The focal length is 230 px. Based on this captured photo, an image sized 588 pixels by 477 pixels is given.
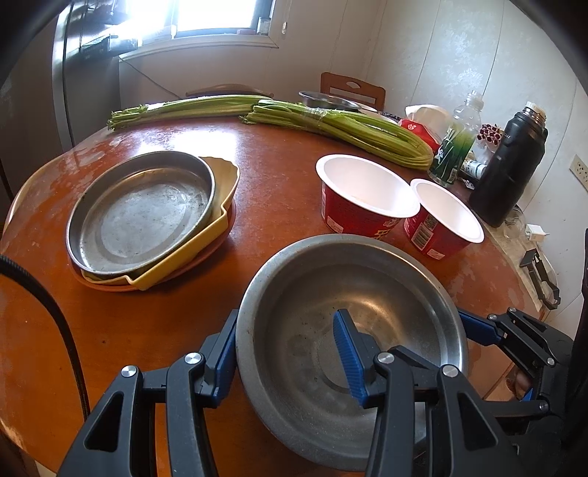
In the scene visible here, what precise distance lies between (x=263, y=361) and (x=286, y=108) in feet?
1.51

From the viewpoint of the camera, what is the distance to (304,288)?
0.482 ft

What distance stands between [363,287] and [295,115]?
39.2cm

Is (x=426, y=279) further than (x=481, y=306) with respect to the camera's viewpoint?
No

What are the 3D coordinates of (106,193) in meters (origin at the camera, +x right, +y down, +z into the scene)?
(-0.180, -0.062, 0.159)

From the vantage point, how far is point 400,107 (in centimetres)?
94.6

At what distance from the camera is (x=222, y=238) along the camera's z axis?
0.504 ft

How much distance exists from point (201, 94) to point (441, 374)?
141.3 cm

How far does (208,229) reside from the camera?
125 millimetres

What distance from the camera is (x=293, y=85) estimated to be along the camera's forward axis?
107.0 centimetres

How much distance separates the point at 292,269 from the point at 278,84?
1376mm

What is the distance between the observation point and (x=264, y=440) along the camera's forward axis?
98 millimetres

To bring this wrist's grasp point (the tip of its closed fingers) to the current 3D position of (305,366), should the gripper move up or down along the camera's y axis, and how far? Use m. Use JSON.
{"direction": "down", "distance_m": 0.034}

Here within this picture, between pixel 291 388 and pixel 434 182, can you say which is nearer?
pixel 291 388

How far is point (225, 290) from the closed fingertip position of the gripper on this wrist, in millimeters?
57

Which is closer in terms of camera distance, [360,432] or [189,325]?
[360,432]

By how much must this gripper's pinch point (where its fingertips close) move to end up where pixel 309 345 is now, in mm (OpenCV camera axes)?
(12, 23, 9)

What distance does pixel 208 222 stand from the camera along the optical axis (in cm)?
14.3

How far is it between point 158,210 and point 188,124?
34.4 cm

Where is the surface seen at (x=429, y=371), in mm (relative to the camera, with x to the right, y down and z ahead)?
(55, 46, 69)

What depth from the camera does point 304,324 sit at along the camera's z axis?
0.14 metres

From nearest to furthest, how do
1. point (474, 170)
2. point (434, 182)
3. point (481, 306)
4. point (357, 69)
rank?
1. point (481, 306)
2. point (434, 182)
3. point (474, 170)
4. point (357, 69)

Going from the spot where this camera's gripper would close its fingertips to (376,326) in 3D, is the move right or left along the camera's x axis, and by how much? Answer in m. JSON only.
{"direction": "right", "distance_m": 0.063}

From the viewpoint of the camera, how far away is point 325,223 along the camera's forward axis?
0.23 metres

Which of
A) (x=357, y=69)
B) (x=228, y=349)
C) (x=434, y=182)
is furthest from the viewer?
(x=357, y=69)

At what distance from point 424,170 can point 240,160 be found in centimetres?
39.3

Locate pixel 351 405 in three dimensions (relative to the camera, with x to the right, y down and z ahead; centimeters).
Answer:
(3.7, 9.2, 11.4)
